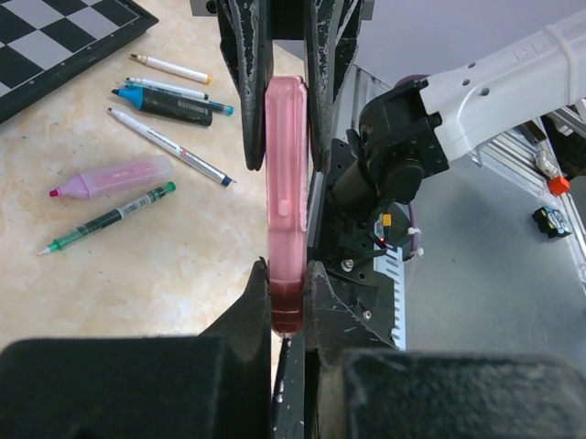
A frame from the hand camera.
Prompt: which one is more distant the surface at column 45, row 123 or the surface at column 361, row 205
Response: The surface at column 361, row 205

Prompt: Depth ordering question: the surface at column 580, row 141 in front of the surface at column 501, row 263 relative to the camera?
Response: No

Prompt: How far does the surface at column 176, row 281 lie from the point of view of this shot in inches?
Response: 12.7 inches

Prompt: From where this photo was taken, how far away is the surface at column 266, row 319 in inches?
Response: 3.7 inches

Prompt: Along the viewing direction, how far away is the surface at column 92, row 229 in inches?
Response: 11.9 inches

